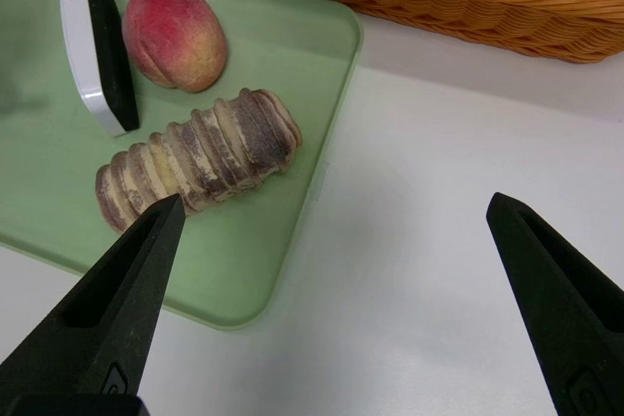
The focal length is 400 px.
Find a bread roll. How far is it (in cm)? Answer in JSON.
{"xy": [205, 154], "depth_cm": 26.9}
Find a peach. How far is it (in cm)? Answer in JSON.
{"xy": [177, 43], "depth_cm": 27.0}
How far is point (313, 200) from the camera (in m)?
0.30
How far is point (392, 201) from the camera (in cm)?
28.9
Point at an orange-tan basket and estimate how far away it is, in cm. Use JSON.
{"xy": [548, 30], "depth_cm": 25.9}
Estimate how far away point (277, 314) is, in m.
0.28
